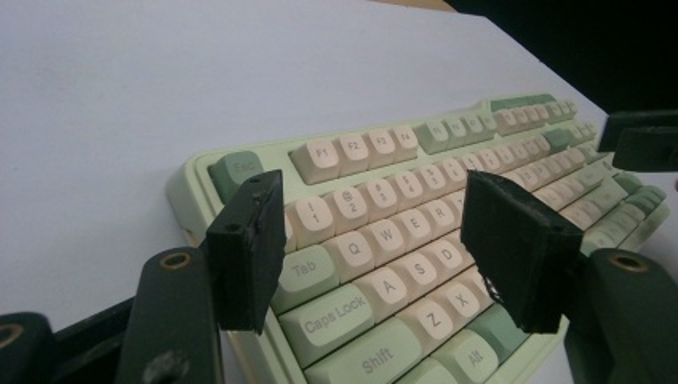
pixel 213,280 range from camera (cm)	6.7
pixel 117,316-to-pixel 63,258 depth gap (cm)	6.6
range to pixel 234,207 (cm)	7.9
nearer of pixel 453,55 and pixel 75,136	pixel 75,136
